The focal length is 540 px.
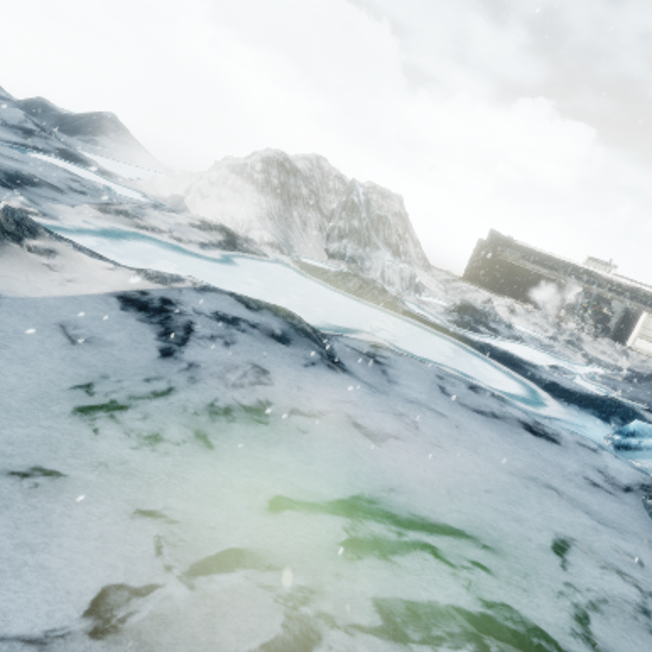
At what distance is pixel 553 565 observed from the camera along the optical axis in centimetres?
669

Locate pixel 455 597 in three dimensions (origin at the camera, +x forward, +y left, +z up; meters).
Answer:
(5.07, -1.28, -2.67)

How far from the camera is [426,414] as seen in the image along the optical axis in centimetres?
1121

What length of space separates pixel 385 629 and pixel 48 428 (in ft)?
14.2

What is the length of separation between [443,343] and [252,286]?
8031 millimetres

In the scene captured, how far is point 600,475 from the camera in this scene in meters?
11.1

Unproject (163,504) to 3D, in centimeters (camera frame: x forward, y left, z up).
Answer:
(548, 163, -182)

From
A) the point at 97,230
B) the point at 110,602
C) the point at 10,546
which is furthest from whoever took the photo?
the point at 97,230

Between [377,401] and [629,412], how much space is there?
1114cm

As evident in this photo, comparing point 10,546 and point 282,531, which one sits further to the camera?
point 282,531

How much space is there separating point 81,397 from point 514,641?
5835 mm

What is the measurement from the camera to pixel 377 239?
3749cm

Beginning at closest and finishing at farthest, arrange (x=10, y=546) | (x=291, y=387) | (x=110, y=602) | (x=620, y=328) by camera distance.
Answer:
(x=110, y=602)
(x=10, y=546)
(x=291, y=387)
(x=620, y=328)

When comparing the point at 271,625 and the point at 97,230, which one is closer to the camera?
the point at 271,625

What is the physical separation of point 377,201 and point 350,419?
3503 centimetres

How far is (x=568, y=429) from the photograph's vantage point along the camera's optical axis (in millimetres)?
13728

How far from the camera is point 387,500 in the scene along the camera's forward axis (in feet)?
23.5

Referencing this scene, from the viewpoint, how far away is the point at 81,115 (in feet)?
191

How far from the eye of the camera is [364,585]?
193 inches

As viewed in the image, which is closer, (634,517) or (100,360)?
(100,360)

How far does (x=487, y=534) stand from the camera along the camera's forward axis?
702 cm

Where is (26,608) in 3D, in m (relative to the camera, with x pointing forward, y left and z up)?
(3.79, 2.08, -1.99)

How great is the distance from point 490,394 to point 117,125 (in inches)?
2201
